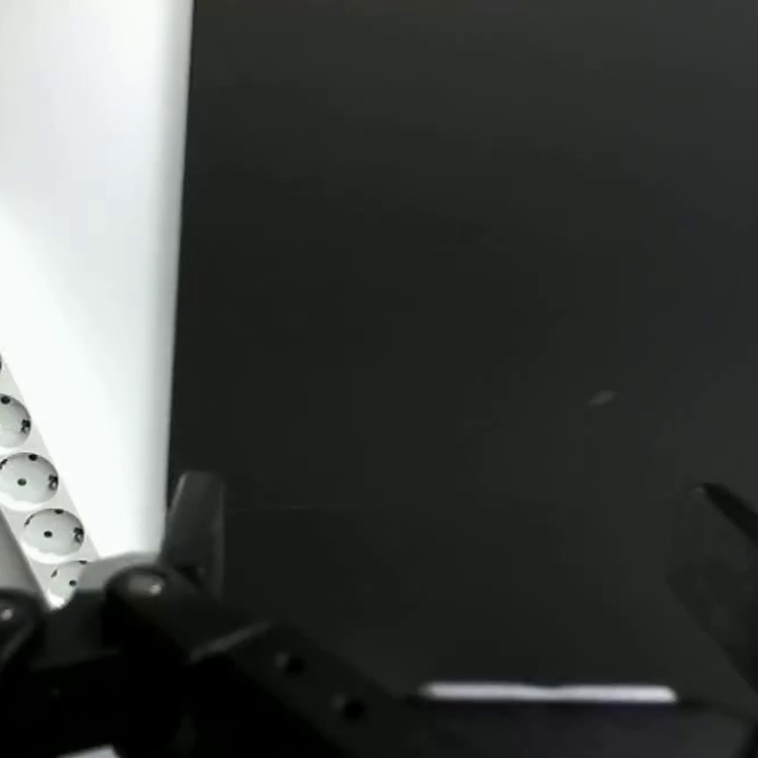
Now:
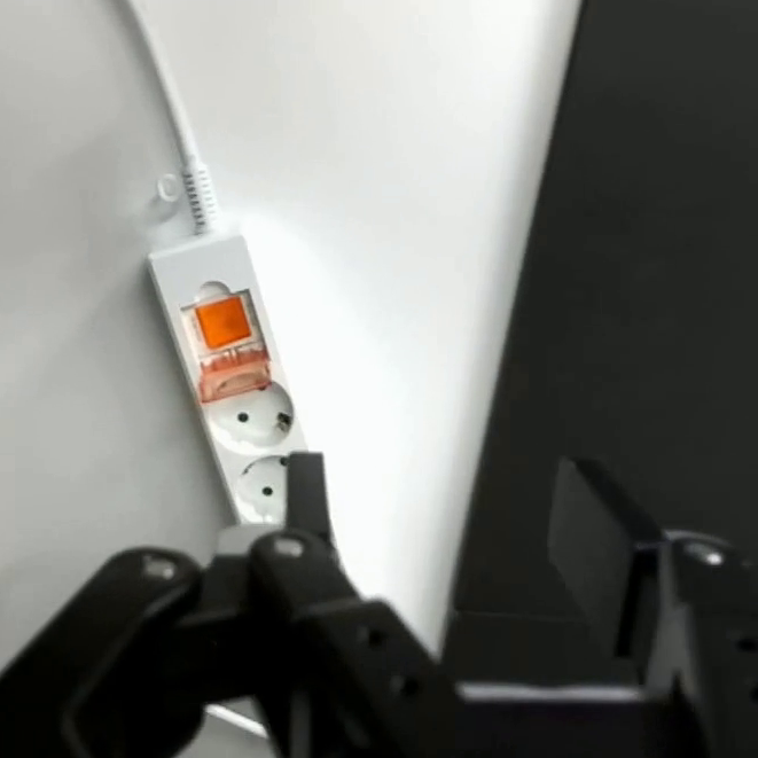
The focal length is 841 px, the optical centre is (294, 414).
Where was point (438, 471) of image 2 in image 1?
[140, 400]
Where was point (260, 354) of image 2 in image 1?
out of view
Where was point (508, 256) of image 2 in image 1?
[167, 224]
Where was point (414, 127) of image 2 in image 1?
[75, 127]
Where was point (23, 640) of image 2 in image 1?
out of view
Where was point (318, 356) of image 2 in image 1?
[25, 314]
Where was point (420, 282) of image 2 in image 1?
[100, 249]
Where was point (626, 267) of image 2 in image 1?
[258, 228]
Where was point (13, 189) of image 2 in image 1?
out of view
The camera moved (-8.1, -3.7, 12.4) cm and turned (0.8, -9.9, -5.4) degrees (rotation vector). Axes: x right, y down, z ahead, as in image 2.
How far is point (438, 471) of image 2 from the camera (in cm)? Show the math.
Same point in image 1: (140, 400)
Lens distortion: small
Without the rotation = (140, 400) rotated by (-0.8, 9.9, 5.4) degrees = (288, 404)
Parallax in x = 288 - 438 = -150 px
Pixels from centre = 288 - 294 = -6 px
Depth = (focal length × move right - pixels from centre × move ahead) / parallax = (841 × (-8.1) - (-6) × 12.4) / (-150) = (-6812.1 - (-74.4)) / (-150) = -6737.7 / (-150) = 44.9 cm
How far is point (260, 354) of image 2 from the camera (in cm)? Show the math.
Same point in image 1: out of view, so can't triangulate
Estimated depth ≈ 39.4 cm
